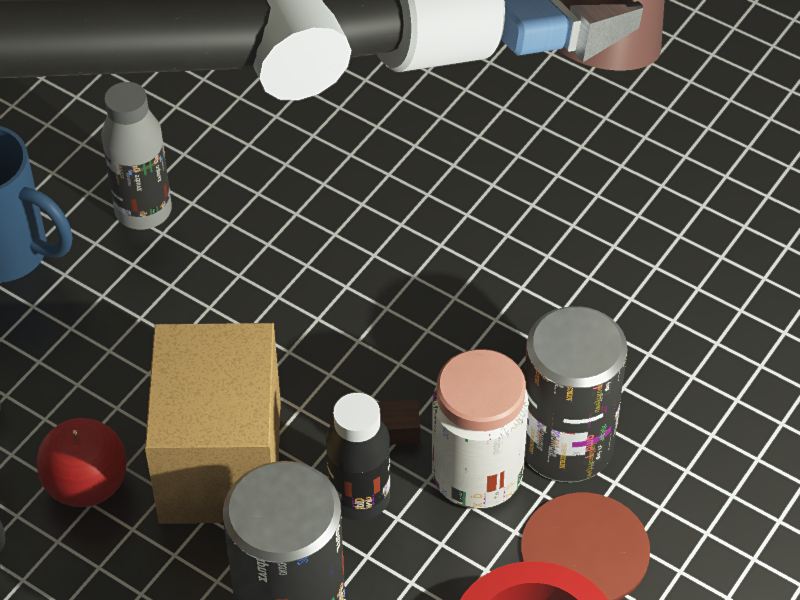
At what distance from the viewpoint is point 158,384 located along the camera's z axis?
1386 millimetres

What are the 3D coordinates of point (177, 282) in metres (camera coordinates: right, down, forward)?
(-0.166, -0.013, 1.559)

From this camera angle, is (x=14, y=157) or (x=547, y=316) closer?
(x=547, y=316)

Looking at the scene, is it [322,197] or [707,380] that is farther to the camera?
[322,197]

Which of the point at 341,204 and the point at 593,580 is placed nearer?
the point at 593,580

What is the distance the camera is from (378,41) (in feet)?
4.337

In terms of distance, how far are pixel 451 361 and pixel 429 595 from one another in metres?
0.158

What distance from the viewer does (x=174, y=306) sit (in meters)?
1.545

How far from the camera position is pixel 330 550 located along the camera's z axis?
1.311 m

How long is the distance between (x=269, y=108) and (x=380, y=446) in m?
0.390

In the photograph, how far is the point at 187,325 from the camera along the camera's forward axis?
55.74 inches

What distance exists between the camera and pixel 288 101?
167.0 centimetres

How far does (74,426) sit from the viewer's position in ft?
4.642

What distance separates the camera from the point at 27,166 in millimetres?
1502

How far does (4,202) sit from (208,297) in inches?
6.52

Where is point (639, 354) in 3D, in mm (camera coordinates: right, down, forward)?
(173, 39, 1517)

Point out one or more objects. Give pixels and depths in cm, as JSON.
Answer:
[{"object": "coaster", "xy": [590, 541], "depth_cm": 141.7}, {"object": "can", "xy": [284, 534], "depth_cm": 129.8}]

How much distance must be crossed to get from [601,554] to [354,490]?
172mm
